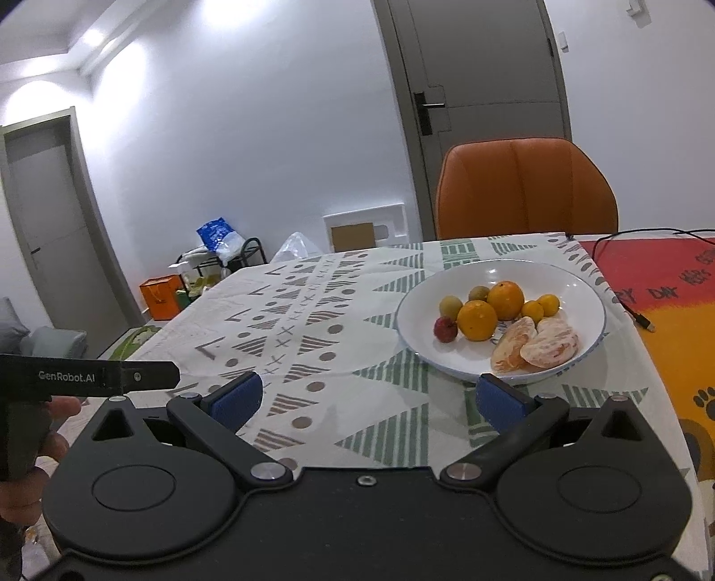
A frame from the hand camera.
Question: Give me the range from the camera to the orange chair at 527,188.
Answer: 0.743 m

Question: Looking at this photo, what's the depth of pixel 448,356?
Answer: 0.304 m

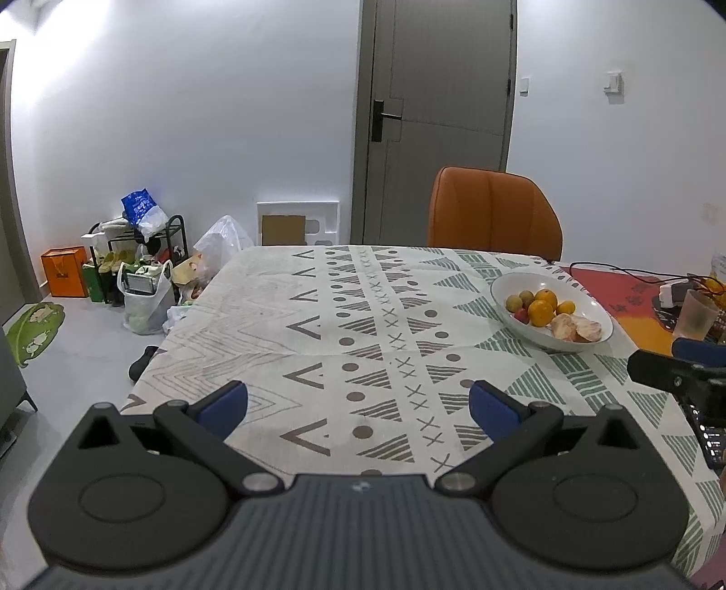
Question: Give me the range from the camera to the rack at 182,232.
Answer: 1.765 m

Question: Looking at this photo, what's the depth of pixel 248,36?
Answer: 1.290 m

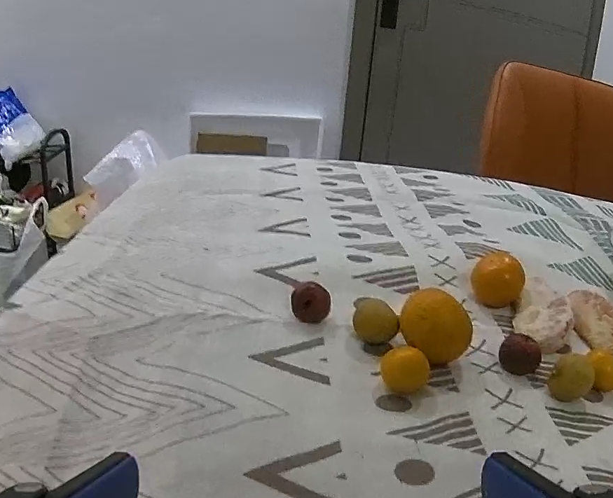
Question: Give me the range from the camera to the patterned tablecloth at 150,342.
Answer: 0.280 m

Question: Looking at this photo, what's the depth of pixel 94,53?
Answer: 1.666 m

